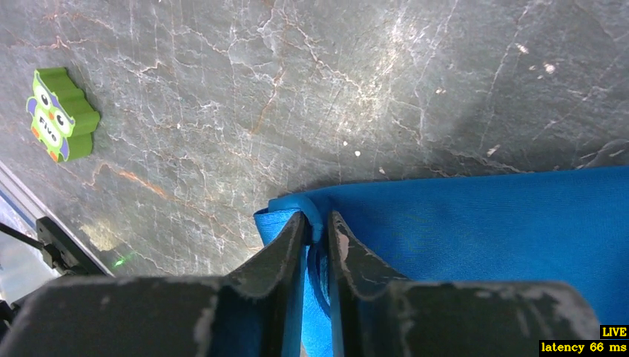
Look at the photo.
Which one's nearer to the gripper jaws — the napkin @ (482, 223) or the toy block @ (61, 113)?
napkin

